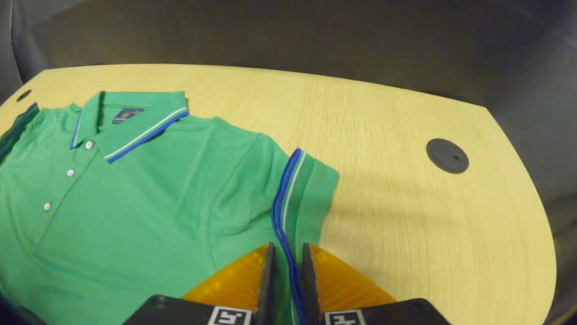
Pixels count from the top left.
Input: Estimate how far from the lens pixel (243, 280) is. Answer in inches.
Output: 3.9
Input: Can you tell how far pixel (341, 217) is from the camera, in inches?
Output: 6.6
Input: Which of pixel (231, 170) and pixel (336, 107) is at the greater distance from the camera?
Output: pixel (336, 107)
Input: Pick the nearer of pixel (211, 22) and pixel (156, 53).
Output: pixel (211, 22)
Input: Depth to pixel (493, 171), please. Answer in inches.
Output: 7.9
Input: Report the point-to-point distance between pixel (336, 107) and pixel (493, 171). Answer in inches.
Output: 8.2
